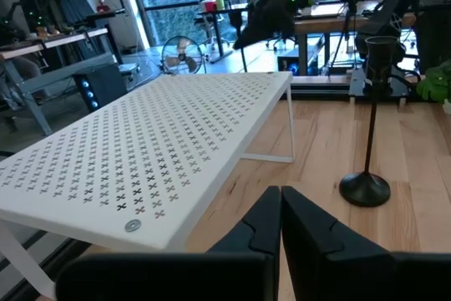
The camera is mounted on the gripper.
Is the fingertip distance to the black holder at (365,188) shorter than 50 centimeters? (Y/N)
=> Y.
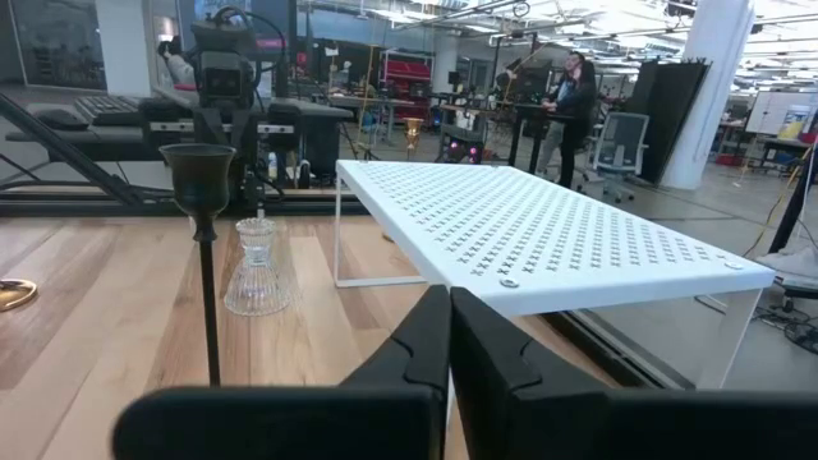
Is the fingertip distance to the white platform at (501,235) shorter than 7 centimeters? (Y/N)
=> N.
